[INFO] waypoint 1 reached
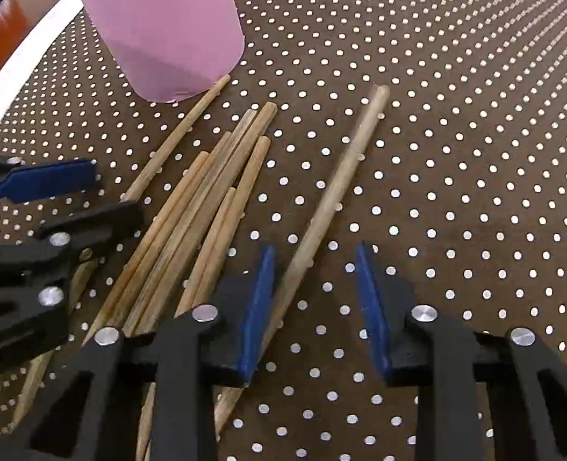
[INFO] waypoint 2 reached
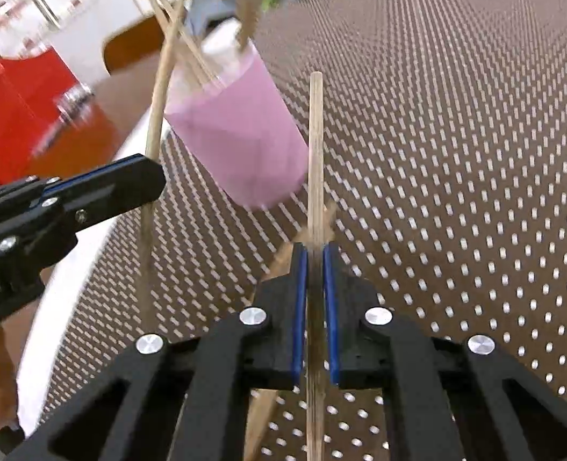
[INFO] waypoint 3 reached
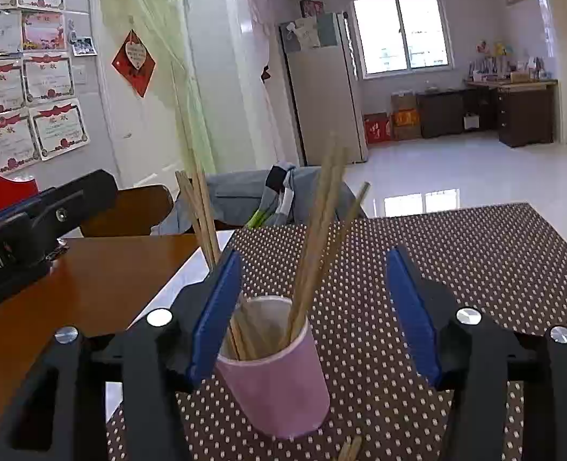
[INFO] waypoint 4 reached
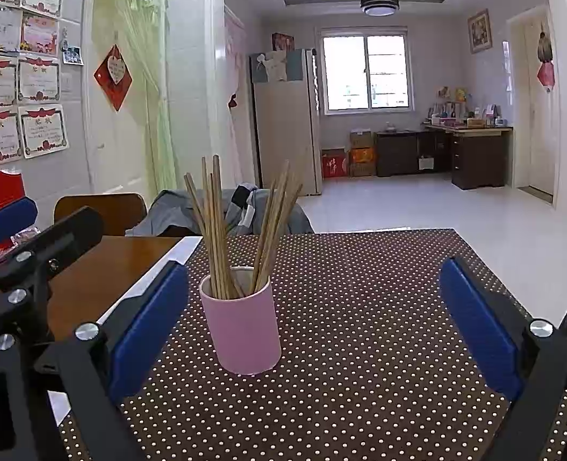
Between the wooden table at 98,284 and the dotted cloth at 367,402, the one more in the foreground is the dotted cloth.
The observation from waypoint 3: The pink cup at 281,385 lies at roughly 8.7 in from the camera.
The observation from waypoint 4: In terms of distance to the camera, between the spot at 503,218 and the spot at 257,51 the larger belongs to the spot at 257,51.
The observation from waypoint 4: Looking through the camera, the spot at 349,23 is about 166.1 in away.
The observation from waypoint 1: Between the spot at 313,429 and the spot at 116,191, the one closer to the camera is the spot at 313,429.
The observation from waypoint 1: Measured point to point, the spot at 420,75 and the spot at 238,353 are 6.3 in apart.
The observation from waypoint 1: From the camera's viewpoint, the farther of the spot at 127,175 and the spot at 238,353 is the spot at 127,175.
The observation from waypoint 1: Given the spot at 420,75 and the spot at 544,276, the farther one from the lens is the spot at 420,75.
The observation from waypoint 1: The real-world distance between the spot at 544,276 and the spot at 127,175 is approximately 7.9 in.
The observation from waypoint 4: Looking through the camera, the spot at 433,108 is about 175.0 in away.
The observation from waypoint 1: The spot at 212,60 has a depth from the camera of 6.1 in.
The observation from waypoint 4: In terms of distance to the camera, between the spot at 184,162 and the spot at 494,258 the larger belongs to the spot at 184,162.
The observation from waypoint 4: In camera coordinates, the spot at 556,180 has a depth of 92.3 in.
